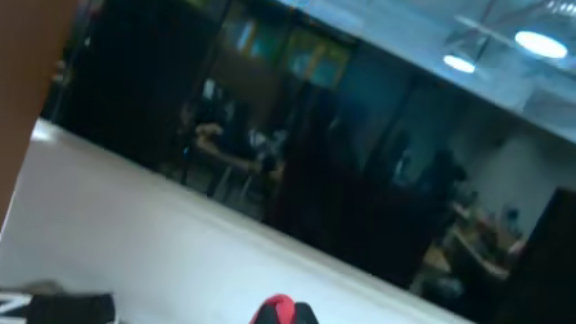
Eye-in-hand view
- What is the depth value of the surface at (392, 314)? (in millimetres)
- 859 millimetres.
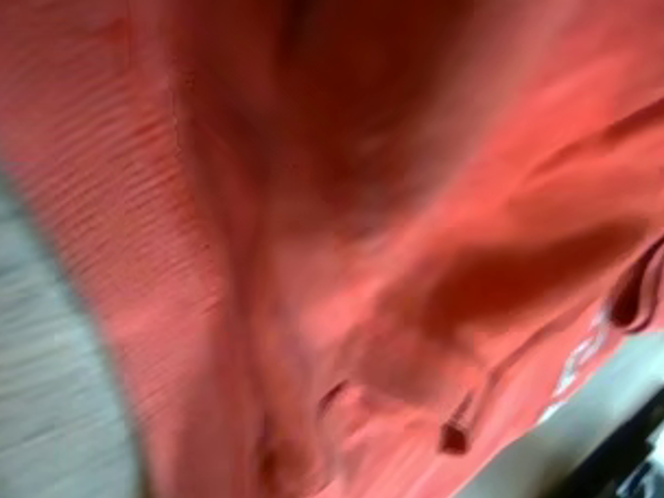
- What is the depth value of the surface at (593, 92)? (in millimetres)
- 127 millimetres.
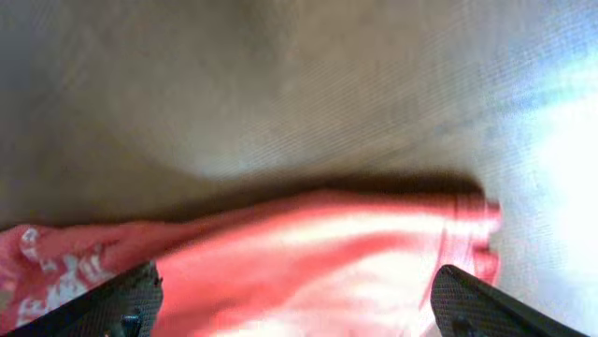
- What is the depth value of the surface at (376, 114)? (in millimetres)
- 179 millimetres.
